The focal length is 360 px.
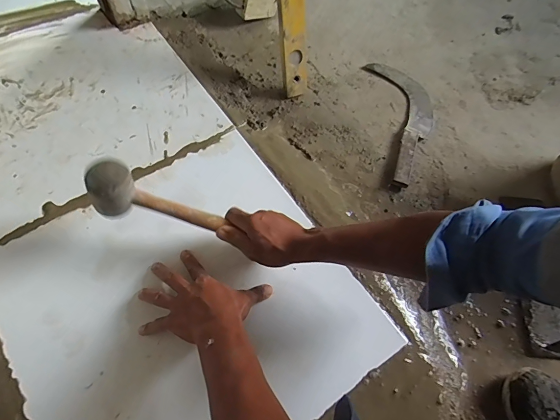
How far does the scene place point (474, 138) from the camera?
78.2 cm

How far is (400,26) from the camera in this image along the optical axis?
932mm

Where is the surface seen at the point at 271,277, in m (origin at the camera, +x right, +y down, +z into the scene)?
(-0.014, 0.109, 0.575)

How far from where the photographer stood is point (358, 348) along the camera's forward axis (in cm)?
54.4

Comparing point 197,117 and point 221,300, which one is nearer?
point 221,300

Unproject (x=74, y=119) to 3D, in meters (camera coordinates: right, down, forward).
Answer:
(-0.399, -0.176, 0.694)

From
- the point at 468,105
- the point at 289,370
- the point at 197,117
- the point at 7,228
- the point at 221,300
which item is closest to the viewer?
the point at 221,300

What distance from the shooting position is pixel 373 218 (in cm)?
68.5

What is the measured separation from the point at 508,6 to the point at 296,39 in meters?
0.68

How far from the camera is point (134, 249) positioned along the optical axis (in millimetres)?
585

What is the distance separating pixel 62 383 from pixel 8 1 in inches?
34.54

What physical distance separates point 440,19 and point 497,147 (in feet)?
1.35

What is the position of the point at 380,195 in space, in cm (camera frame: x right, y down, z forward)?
(19.9, -3.0, 70.7)

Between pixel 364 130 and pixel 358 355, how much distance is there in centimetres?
46.6

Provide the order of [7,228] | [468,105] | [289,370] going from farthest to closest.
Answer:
[468,105] → [7,228] → [289,370]

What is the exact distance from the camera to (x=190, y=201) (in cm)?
65.0

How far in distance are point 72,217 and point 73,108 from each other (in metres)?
0.24

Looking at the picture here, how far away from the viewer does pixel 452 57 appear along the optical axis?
0.90m

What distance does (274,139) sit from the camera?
0.75 m

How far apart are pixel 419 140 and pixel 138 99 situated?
0.59 metres

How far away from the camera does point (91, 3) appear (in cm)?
85.2

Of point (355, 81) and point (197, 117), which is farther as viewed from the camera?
point (355, 81)
